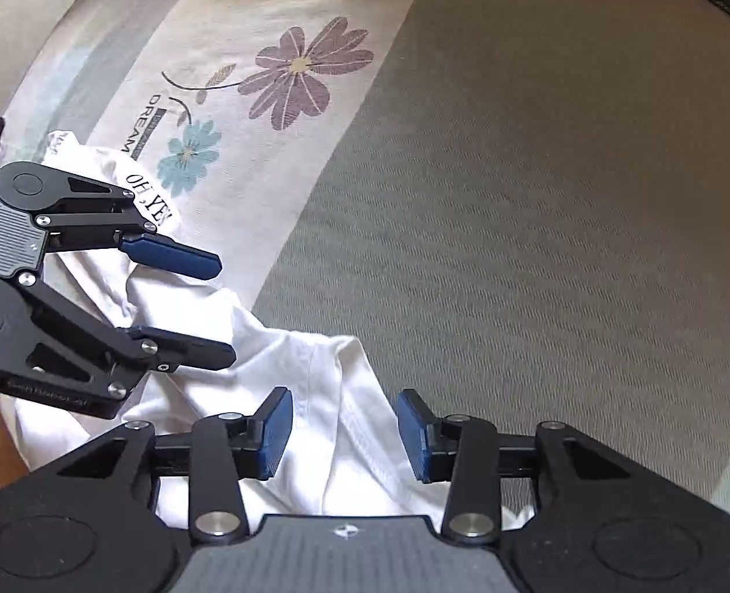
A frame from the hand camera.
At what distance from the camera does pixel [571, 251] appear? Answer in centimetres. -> Roughly 16.1 cm.
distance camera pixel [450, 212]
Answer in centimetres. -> Approximately 18.9 cm.
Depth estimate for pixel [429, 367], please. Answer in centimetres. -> The depth is 17.4 cm.
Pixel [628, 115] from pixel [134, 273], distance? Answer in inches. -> It comes to 10.7 in.
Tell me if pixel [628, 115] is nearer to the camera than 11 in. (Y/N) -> Y
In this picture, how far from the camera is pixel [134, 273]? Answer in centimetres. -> The camera is 22.1 cm from pixel [134, 273].
